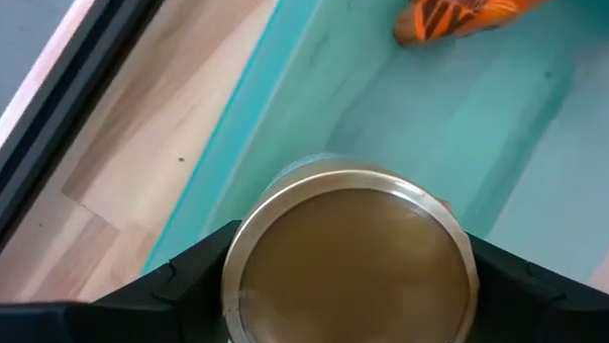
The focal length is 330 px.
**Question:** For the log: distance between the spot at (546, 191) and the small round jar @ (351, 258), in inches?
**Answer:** 8.1 inches

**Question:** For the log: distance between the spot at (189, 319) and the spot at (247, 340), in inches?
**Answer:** 0.7 inches

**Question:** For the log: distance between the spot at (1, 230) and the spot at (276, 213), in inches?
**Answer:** 8.5 inches

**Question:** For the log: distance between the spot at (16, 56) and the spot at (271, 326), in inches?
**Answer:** 9.0 inches

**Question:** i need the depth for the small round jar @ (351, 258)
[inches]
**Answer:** 2.9 inches

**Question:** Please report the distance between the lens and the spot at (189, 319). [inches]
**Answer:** 2.5 inches

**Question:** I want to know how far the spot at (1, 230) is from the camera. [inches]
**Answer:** 7.7 inches

